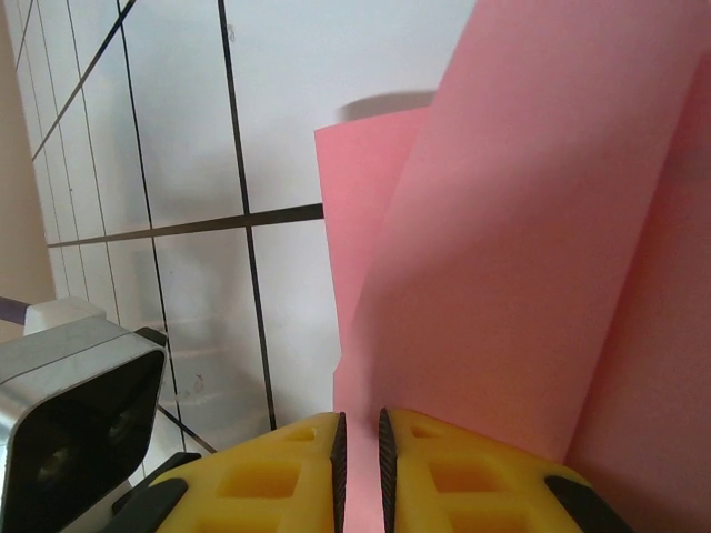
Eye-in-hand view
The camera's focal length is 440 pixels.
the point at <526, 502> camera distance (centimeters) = 5.7
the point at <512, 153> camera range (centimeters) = 6.7
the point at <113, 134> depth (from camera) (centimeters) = 23.9
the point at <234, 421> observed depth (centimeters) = 17.3
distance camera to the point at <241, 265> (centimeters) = 14.8
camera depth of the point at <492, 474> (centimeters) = 6.8
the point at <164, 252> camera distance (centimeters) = 20.4
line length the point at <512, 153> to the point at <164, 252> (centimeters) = 17.8
